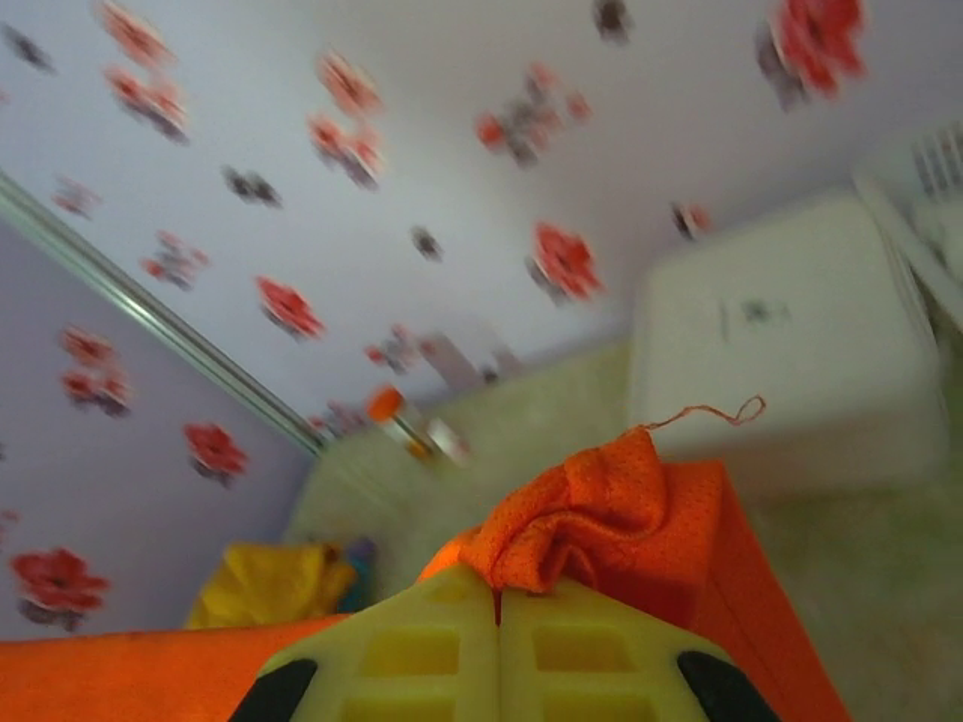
Input: Suppose a cable pulls the mustard tee at pixel [279, 584] and the orange-red tee at pixel [595, 519] toward the lens at the same speed. Does the mustard tee at pixel [279, 584] arrive first?
A) no
B) yes
Output: A)
Input: Zoomed in at the top of this image and scrolling down, which of the orange-capped bottle at pixel [387, 406] or the mustard tee at pixel [279, 584] comes into view first?
A) the mustard tee
B) the orange-capped bottle
Output: B)
Input: Would a stick that only spans the distance from the camera to the mustard tee at pixel [279, 584] be long enough to touch the orange-red tee at pixel [595, 519] from the camera?
A) yes
B) no
Output: A)
Input: To crop the mustard tee at pixel [279, 584] out of the photo while keeping the orange-capped bottle at pixel [387, 406], which edge should you trim from: bottom or top?
A) top
B) bottom
Output: B)
Input: In a copy of this image mirrored left-to-right, is the orange-capped bottle at pixel [387, 406] to the right or left of the orange-red tee at pixel [595, 519]?
A) left
B) right
Output: B)
Input: Splitting the image down the middle and listing items per half, on which half's list, left or right, does the white box at pixel [775, 354] not appear?
A) left
B) right
Output: A)
